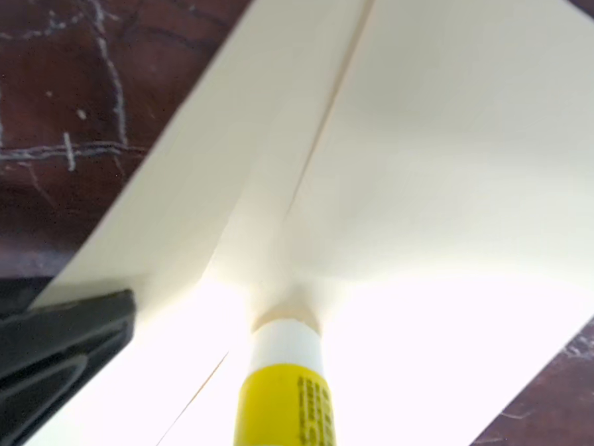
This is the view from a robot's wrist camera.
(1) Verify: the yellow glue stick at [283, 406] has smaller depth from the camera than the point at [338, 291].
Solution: Yes
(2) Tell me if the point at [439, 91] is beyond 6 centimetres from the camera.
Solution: Yes
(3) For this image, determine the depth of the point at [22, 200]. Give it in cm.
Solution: Maybe 11.5 centimetres.
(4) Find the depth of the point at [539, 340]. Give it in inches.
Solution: Close to 5.5 inches.
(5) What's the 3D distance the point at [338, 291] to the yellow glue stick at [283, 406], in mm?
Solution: Roughly 38 millimetres.
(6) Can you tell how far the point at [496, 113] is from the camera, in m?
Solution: Looks like 0.109 metres.
